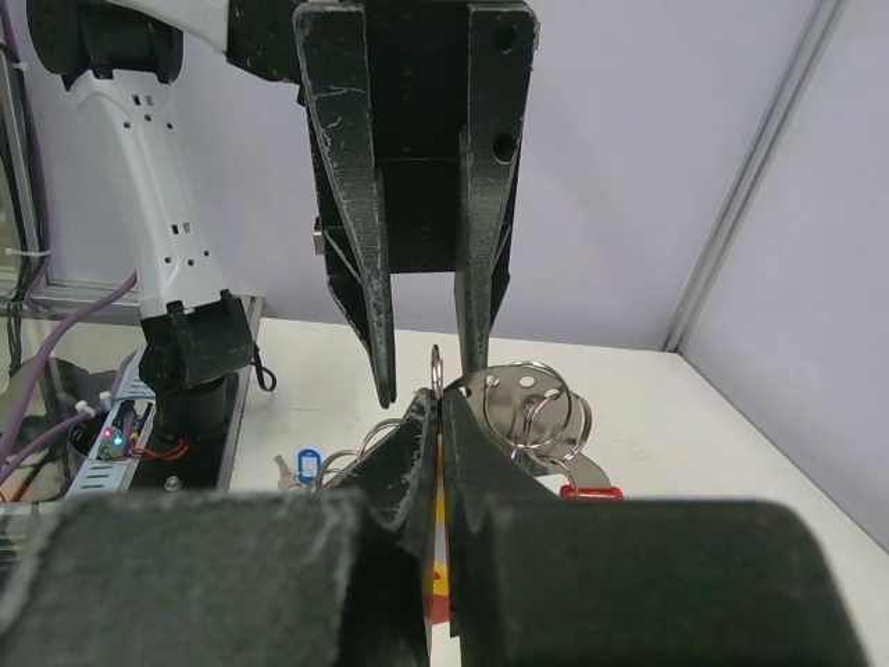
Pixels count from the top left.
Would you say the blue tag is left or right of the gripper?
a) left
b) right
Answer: a)
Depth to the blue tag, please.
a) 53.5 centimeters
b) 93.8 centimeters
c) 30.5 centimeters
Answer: a)
